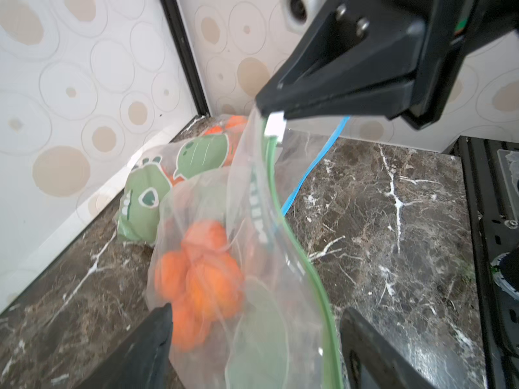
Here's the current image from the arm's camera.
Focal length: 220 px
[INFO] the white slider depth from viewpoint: 13cm
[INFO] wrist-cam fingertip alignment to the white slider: right: 1cm, then up: 7cm
